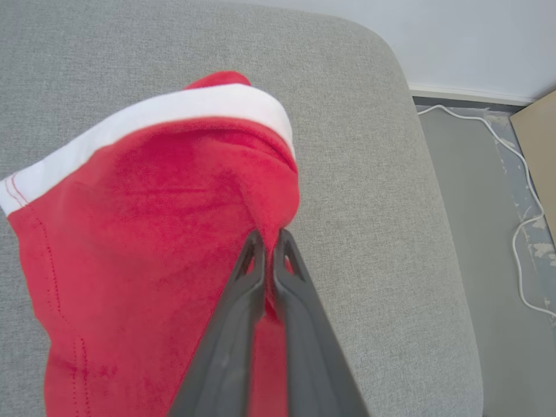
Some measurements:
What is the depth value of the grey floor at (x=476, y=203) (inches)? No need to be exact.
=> Roughly 29 in
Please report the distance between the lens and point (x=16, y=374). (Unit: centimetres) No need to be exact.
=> Roughly 16 cm
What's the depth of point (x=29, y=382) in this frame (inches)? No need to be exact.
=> Roughly 6 in
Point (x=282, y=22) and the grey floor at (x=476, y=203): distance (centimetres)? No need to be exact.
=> Roughly 69 cm
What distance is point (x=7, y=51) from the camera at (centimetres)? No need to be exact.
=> Roughly 21 cm
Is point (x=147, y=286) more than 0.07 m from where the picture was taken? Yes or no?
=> Yes
